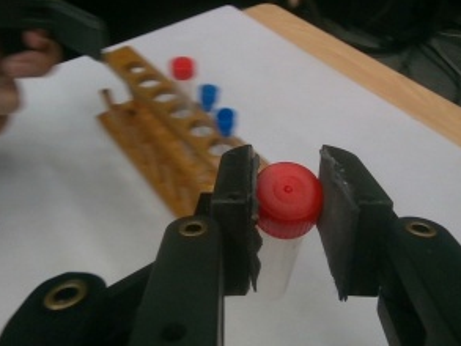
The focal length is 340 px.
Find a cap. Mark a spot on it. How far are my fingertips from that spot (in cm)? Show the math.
Where the fingertips would meet: at (279, 182), depth ≈ 11.2 cm
Cap: at (288, 191), depth ≈ 8.6 cm
Forward = object depth - fingertip depth = 8.6 - 11.2 = -2.6 cm
Right of the fingertips ≈ 0.0 cm
Down from the fingertips ≈ 0.0 cm
Total distance = sqrt(forward^2 + right^2 + down^2) = sqrt((-2.6)^2 + 0.0^2 + 0.0^2) = 2.6 cm
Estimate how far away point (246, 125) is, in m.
0.42
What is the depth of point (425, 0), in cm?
152.7
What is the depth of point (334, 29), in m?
1.58
